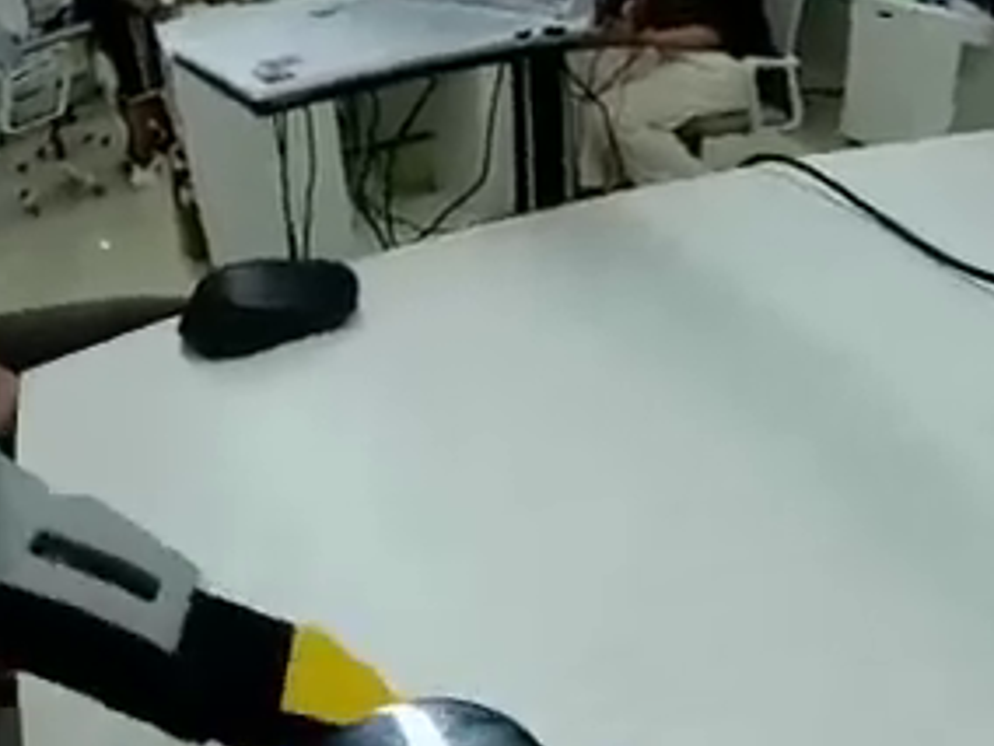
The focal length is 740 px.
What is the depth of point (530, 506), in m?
0.277
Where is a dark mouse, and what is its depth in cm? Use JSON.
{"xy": [250, 306], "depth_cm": 37.7}
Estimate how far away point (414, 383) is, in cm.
34.6
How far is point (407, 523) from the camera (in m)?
0.277
